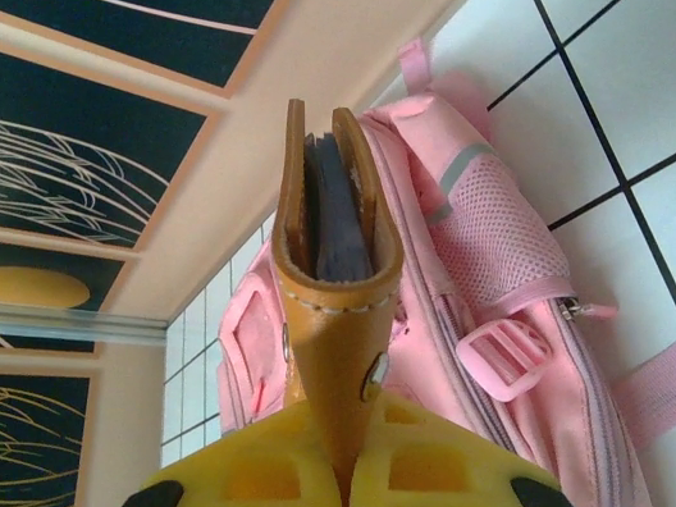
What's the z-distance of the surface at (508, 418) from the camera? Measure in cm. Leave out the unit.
23.4
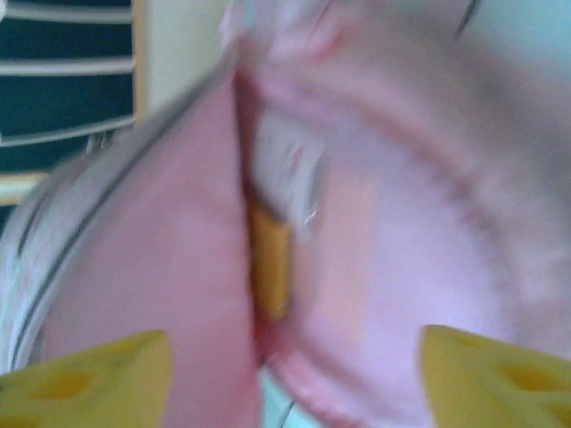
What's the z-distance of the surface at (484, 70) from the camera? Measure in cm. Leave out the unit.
20.4
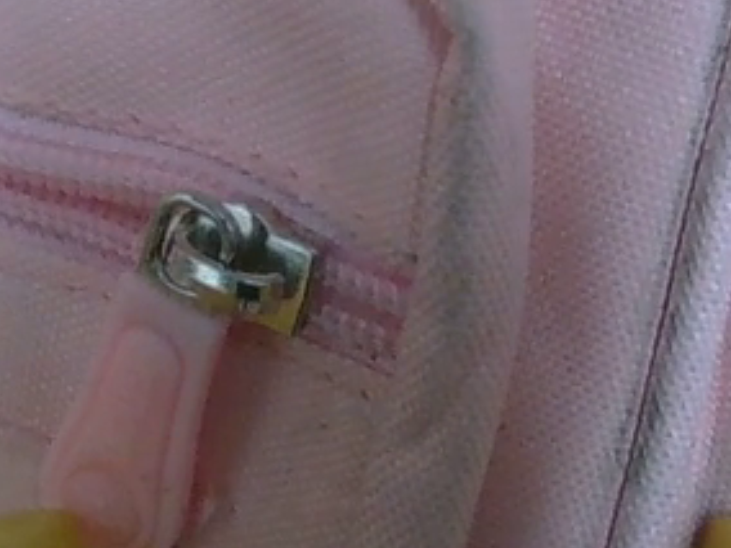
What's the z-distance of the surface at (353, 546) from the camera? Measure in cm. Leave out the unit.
8.9
